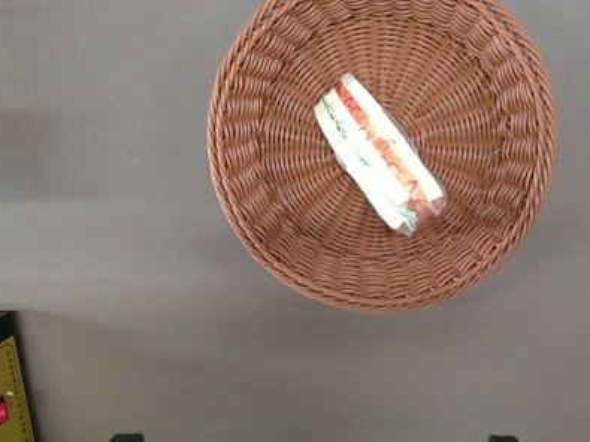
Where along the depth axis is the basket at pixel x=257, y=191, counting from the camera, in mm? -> ~542 mm
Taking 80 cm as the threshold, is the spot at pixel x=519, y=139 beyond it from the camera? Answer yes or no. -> no
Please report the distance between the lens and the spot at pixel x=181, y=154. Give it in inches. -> ~22.4 in
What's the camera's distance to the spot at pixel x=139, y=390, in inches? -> ~24.7 in
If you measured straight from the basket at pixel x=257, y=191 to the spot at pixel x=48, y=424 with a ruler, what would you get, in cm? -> ~35.9 cm
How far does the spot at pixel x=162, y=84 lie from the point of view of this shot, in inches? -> ~22.0 in
